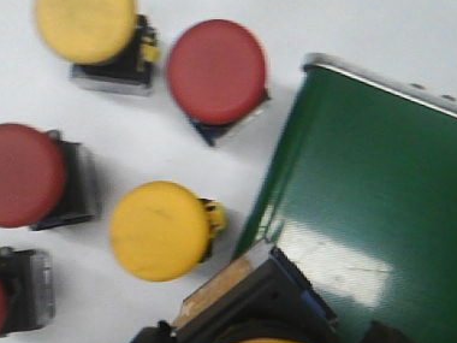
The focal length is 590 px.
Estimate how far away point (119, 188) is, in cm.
29.3
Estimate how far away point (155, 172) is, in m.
0.294
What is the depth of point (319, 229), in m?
0.228
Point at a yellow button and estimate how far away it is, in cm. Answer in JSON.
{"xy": [84, 7], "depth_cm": 21.9}
